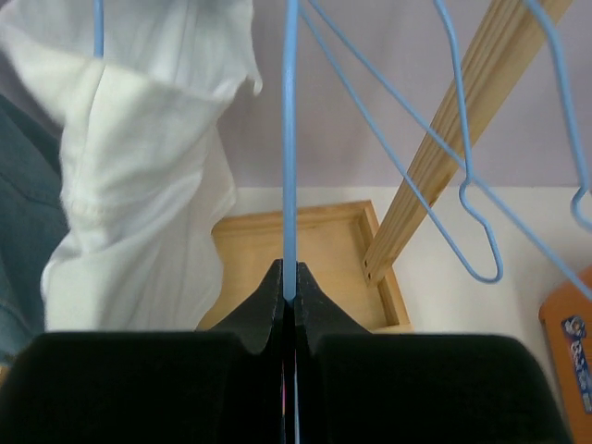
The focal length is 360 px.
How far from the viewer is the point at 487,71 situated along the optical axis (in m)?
0.25

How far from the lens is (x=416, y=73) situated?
1.590 feet

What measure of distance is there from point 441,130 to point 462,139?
0.080 feet

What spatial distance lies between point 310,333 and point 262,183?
62.8 cm

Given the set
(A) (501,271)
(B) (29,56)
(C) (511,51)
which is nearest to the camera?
(B) (29,56)

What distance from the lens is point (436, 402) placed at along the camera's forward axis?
0.03 metres

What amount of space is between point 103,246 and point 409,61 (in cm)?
44.4

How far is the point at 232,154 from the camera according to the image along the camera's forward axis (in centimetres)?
62.1

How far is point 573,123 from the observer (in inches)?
21.84

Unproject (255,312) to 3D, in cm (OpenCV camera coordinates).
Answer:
(-1.1, 2.2, 9.2)

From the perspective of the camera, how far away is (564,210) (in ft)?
2.31

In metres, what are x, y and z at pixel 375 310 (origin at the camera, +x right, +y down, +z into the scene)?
(0.124, 0.136, 0.575)

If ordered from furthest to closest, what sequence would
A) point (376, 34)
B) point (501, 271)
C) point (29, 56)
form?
point (501, 271) > point (376, 34) > point (29, 56)

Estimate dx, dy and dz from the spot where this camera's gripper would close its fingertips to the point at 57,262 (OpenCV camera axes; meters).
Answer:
(-0.106, -0.003, 0.012)

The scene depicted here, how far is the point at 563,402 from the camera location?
508 mm

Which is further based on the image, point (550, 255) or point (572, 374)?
point (550, 255)

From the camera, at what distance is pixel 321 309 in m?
0.09

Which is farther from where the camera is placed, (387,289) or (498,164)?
(498,164)

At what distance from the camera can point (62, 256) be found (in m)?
0.16

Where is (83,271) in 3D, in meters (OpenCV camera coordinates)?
(-0.097, 0.021, 0.162)

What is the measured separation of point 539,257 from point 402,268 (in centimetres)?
25.8

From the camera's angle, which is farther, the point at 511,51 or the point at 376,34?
the point at 376,34

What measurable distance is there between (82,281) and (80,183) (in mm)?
44

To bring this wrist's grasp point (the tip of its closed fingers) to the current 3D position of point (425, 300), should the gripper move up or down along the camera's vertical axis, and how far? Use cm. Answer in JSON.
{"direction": "down", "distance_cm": 10.4}

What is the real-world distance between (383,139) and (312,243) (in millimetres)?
212

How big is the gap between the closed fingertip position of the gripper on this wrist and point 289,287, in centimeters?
3.7

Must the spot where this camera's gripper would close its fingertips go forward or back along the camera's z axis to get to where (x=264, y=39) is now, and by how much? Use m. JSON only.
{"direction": "forward", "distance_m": 0.288}
